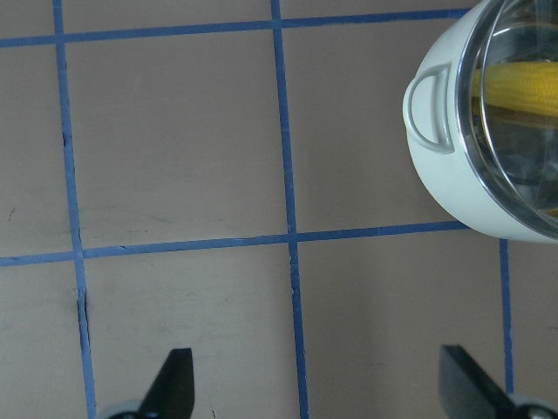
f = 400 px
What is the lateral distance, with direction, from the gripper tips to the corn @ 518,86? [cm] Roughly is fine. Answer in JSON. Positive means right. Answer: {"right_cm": 20}
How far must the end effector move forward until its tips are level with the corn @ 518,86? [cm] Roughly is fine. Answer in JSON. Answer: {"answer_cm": 22}
